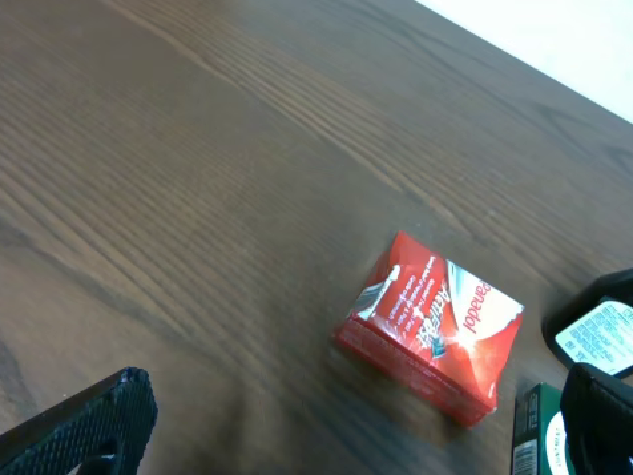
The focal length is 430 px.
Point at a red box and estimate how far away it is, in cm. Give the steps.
Position in the image: (431, 323)
Edges: (366, 287), (501, 370)
Apparent size = √((501 − 366)² + (370 − 287)²) = 158 px
Actual size ≈ 8.0 cm
Depth = focal length × actual size / apparent size = 430 × 8.0 / 158 = 21.8 cm
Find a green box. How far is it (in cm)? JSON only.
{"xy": [540, 454], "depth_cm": 20.3}
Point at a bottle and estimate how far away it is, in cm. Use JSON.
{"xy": [624, 326], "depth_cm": 23.1}
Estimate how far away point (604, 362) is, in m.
0.25
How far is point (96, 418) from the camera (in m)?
0.08
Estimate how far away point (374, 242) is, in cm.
28.6
